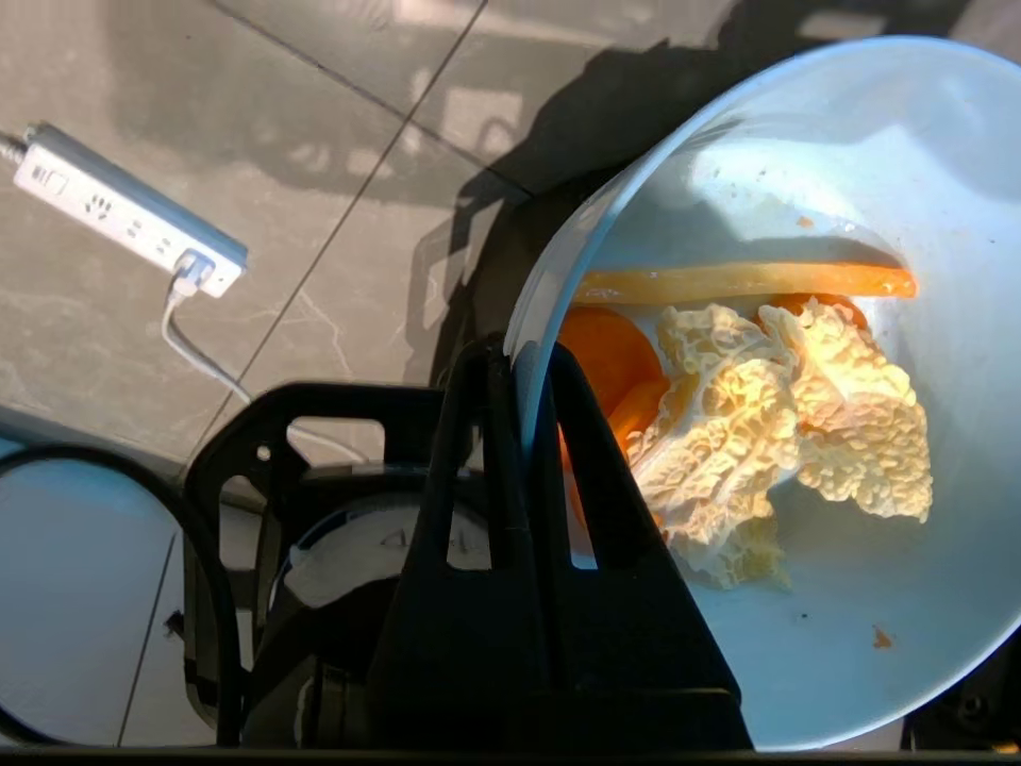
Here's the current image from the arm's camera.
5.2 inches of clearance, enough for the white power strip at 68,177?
Yep
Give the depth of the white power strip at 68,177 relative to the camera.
~23.9 inches
